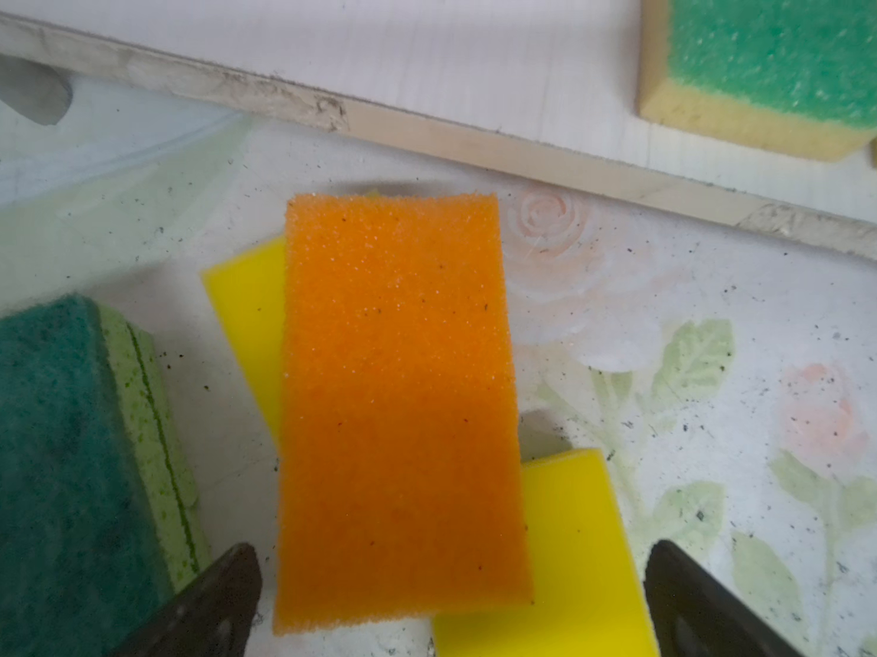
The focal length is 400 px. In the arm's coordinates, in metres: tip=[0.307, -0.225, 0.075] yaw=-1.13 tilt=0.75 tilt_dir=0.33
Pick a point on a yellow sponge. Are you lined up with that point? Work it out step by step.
Yellow sponge: at (561, 653)
Where the gripper would land if lowered straight down: (446, 558)
Error right in the picture ≈ 0.038 m
Error up in the picture ≈ -0.031 m
Picture right, in the arm's axes = (cos(yaw), sin(yaw)) = (cos(-1.13), sin(-1.13)) = (0.427, -0.904)
Picture up, in the arm's axes = (-sin(yaw), cos(yaw)) = (0.904, 0.427)
Move = error right · picture right + error up · picture up = 0.038 · (0.427, -0.904) + (-0.031) · (0.904, 0.427) = (-0.012, -0.048) m
Target = tip + move = (0.307, -0.225) + (-0.012, -0.048) = (0.295, -0.273) m
Length of the move = √((-0.012)² + (-0.048)²) = 0.049 m
Lined up (within 0.02 m)? 0.049 ≥ 0.02, so no
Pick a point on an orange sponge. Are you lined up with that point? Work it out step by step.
Orange sponge: at (400, 476)
Where the gripper would land if lowered straight down: (446, 558)
Error right in the picture ≈ -0.013 m
Error up in the picture ≈ 0.020 m
Picture right, in the arm's axes = (cos(yaw), sin(yaw)) = (cos(-1.13), sin(-1.13)) = (0.427, -0.904)
Picture up, in the arm's axes = (-sin(yaw), cos(yaw)) = (0.904, 0.427)
Move = error right · picture right + error up · picture up = -0.013 · (0.427, -0.904) + 0.020 · (0.904, 0.427) = (0.013, 0.020) m
Target = tip + move = (0.307, -0.225) + (0.013, 0.020) = (0.320, -0.205) m
Length of the move = √(0.013² + 0.020²) = 0.024 m
Lined up (within 0.02 m)? 0.024 ≥ 0.02, so no
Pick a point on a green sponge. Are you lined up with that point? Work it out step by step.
Green sponge: at (34, 562)
Where the gripper would land if lowered straight down: (446, 558)
Error right in the picture ≈ -0.109 m
Error up in the picture ≈ 0.001 m
Picture right, in the arm's axes = (cos(yaw), sin(yaw)) = (cos(-1.13), sin(-1.13)) = (0.427, -0.904)
Picture up, in the arm's axes = (-sin(yaw), cos(yaw)) = (0.904, 0.427)
Move = error right · picture right + error up · picture up = -0.109 · (0.427, -0.904) + 0.001 · (0.904, 0.427) = (-0.046, 0.099) m
Target = tip + move = (0.307, -0.225) + (-0.046, 0.099) = (0.261, -0.126) m
Length of the move = √((-0.046)² + 0.099²) = 0.109 m
Lined up (within 0.02 m)? 0.109 ≥ 0.02, so no
